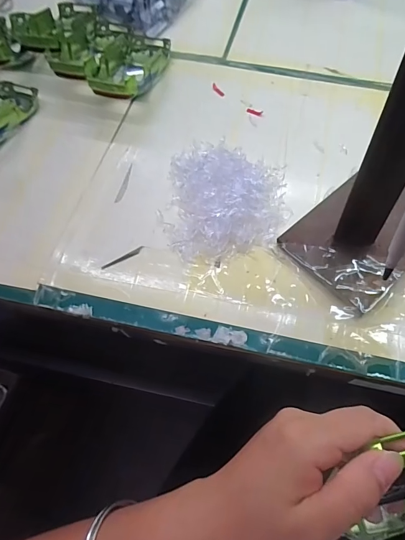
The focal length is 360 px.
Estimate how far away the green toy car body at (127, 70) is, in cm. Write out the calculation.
Endpoints: (85, 65), (168, 65)
Physical span ≈ 9.6 cm
Span in the image = 168 − 85 = 83 px
Depth = focal length × physical span / span in the image = 360 × 9.6 / 83 = 41.6 cm
